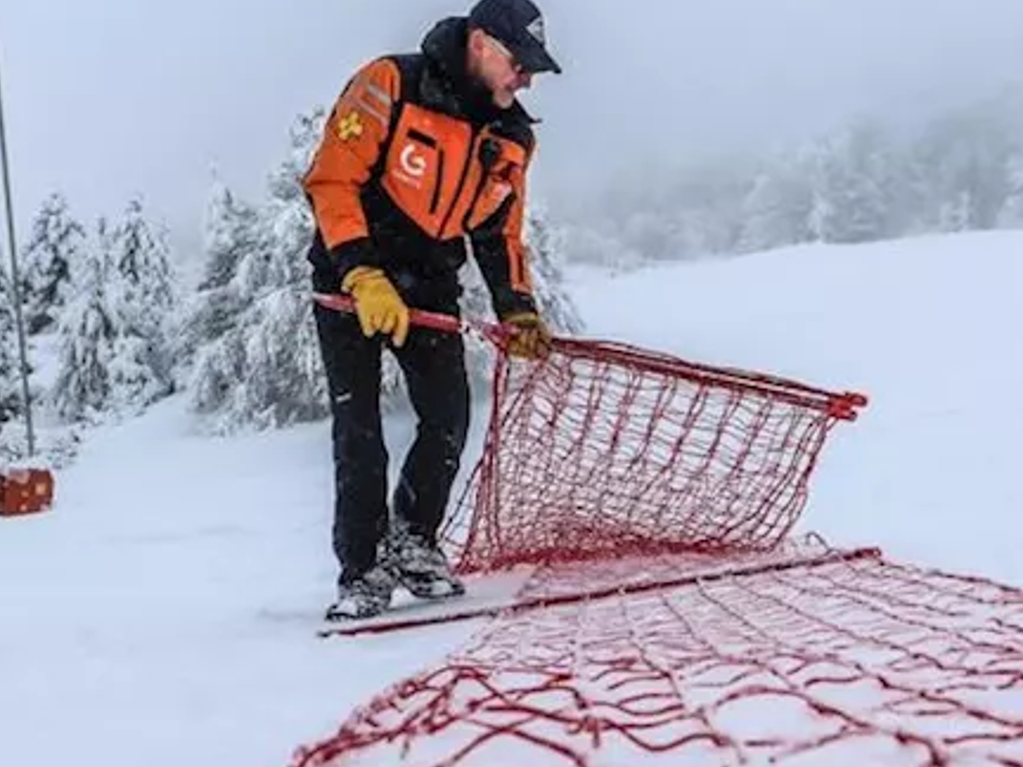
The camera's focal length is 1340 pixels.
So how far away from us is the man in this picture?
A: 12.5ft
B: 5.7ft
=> A
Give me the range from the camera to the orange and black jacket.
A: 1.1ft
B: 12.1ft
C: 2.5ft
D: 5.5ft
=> B
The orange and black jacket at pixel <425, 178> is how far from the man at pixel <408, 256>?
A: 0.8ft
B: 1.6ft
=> A
